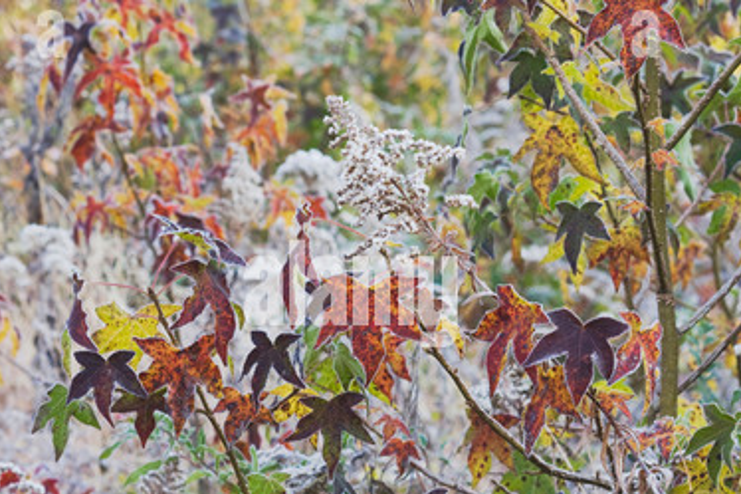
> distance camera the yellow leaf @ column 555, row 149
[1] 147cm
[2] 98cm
[1] 147cm
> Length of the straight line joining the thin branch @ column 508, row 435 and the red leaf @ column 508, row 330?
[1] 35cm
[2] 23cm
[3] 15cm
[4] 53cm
[3] 15cm
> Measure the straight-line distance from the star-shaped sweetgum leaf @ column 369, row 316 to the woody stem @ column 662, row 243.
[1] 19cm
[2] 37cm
[2] 37cm
